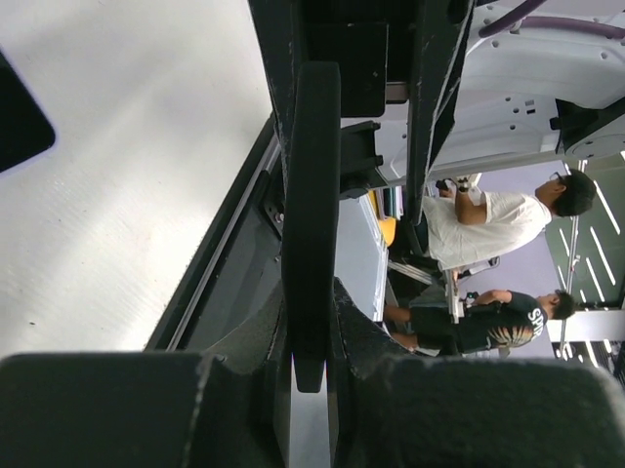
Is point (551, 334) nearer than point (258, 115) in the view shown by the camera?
No

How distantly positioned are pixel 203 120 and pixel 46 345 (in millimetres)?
261

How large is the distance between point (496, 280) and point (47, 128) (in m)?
4.25

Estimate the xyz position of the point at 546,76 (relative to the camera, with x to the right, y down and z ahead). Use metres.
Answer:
(0.190, -0.134, 0.311)

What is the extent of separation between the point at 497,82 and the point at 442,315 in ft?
10.59

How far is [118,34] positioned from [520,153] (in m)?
0.41

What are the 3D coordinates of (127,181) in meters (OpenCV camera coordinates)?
(-0.150, -0.046, 0.304)

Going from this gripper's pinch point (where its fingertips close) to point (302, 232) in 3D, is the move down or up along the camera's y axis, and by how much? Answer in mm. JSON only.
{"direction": "up", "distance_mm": 19}

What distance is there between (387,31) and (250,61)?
0.39m

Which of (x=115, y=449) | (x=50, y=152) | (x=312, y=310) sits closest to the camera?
(x=115, y=449)

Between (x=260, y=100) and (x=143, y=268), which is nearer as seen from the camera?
(x=143, y=268)

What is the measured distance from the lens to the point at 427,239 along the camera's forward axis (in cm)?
228.7

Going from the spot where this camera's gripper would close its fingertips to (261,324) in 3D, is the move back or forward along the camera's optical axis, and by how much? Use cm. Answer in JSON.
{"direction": "back", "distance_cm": 5.4}

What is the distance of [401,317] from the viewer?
342.4 cm

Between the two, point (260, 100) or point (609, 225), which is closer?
point (260, 100)

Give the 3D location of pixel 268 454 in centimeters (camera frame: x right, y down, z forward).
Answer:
(-0.9, 4.1, 7.3)

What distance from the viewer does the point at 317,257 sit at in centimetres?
8.5

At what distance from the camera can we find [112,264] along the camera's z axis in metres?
0.28

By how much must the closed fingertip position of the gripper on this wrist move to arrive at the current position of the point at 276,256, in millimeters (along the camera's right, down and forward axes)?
(-49, 5, 355)

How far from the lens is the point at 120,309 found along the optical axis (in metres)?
0.28

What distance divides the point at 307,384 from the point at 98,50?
0.31 m

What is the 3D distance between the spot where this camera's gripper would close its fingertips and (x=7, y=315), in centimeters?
18.8

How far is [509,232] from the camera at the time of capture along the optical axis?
204.5 cm

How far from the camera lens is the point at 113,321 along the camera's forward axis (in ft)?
0.92

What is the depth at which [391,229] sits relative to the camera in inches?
47.67

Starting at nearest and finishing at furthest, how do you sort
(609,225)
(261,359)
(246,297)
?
(261,359), (246,297), (609,225)

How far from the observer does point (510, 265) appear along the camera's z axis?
3.99 metres
